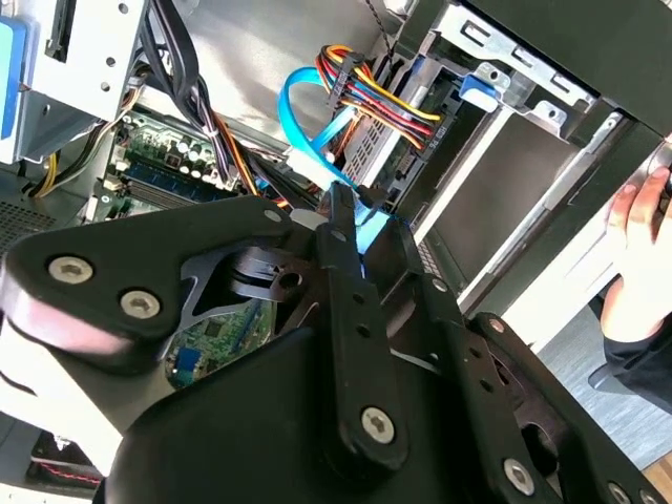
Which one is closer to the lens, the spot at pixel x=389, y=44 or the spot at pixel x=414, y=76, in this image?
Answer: spot at pixel x=414, y=76
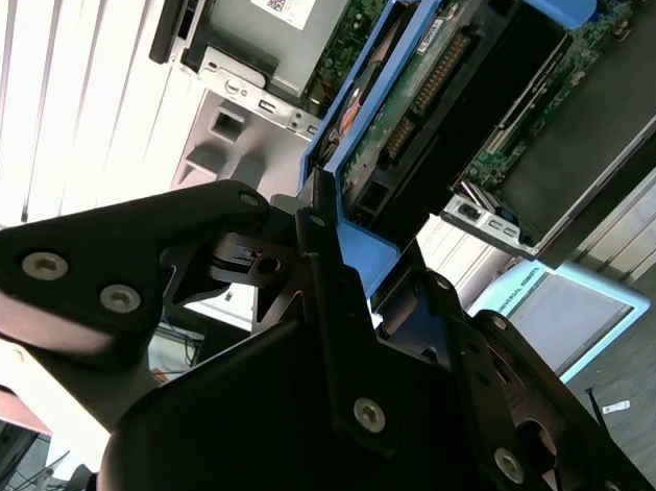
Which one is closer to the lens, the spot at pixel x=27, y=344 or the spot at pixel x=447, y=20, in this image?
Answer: spot at pixel x=27, y=344
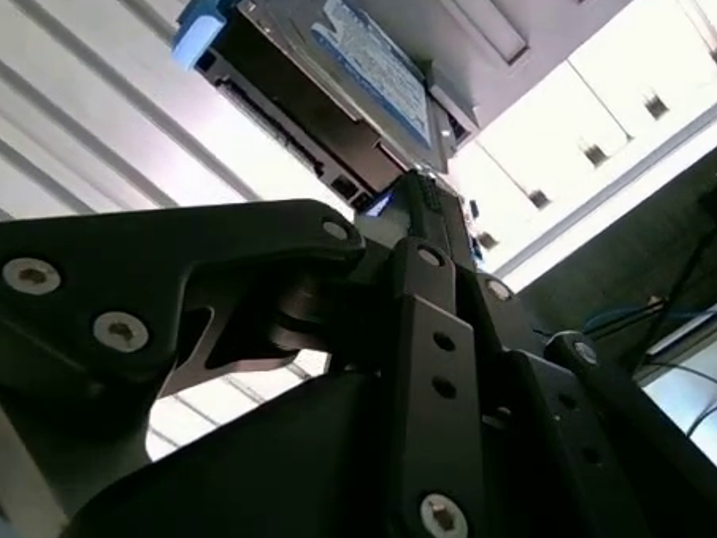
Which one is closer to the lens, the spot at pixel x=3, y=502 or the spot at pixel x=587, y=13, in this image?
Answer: spot at pixel x=3, y=502
